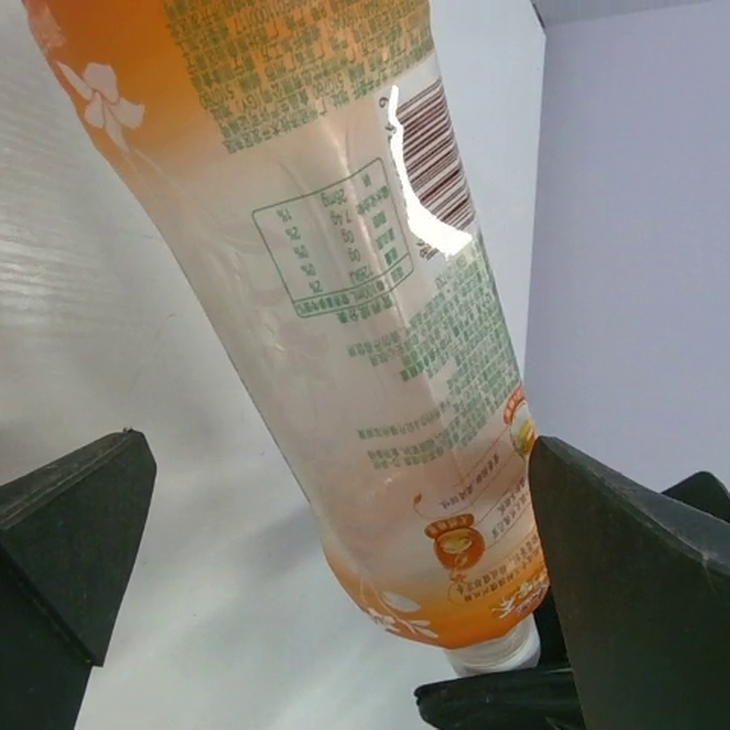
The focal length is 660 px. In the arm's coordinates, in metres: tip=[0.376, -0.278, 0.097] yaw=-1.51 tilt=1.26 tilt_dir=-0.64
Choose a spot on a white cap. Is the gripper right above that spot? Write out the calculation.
White cap: pixel (513, 653)
Where the gripper would land: (338, 445)
Gap right in the picture: about 0.060 m
Gap up in the picture: about -0.071 m
Picture right, in the arm's axes = (cos(yaw), sin(yaw)) = (cos(-1.51), sin(-1.51)) = (0.061, -0.998)
Picture up, in the arm's axes = (-sin(yaw), cos(yaw)) = (0.998, 0.061)
Move = gap right * picture right + gap up * picture up = 0.060 * (0.061, -0.998) + (-0.071) * (0.998, 0.061) = (-0.067, -0.064) m
Target = tip + move = (0.376, -0.278) + (-0.067, -0.064) = (0.309, -0.342) m
Length of the move = sqrt((-0.067)^2 + (-0.064)^2) = 0.093 m
Lined up (within 0.02 m)? 0.093 >= 0.02, so no
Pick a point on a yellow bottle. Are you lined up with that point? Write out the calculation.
Yellow bottle: pixel (262, 110)
Where the gripper would land: (338, 445)
Gap right in the picture: about -0.044 m
Gap up in the picture: about 0.060 m
Picture right, in the arm's axes = (cos(yaw), sin(yaw)) = (cos(-1.51), sin(-1.51)) = (0.061, -0.998)
Picture up, in the arm's axes = (-sin(yaw), cos(yaw)) = (0.998, 0.061)
Move = gap right * picture right + gap up * picture up = -0.044 * (0.061, -0.998) + 0.060 * (0.998, 0.061) = (0.057, 0.048) m
Target = tip + move = (0.376, -0.278) + (0.057, 0.048) = (0.433, -0.230) m
Length of the move = sqrt(0.057^2 + 0.048^2) = 0.075 m
Lined up (within 0.02 m)? 0.075 >= 0.02, so no
